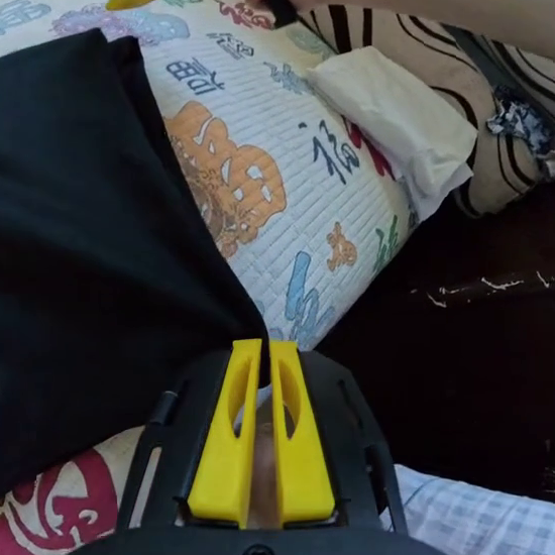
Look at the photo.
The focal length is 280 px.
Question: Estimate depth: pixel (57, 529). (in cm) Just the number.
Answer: 10.2

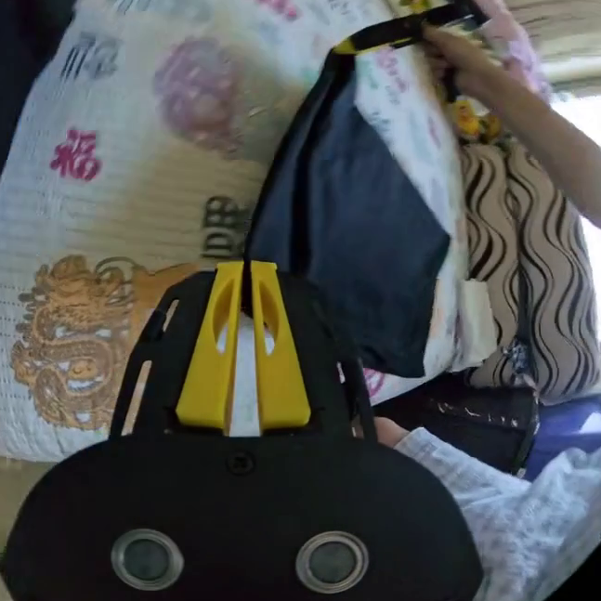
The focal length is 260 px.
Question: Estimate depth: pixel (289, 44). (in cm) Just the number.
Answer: 24.9

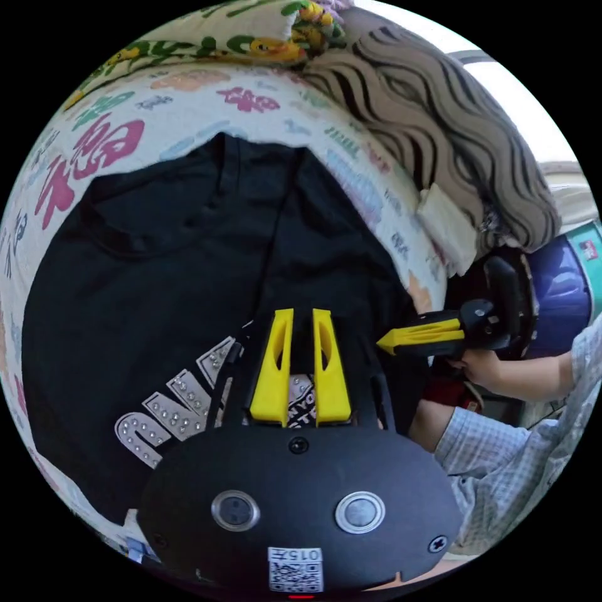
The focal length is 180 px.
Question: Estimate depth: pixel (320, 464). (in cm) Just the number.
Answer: 4.0

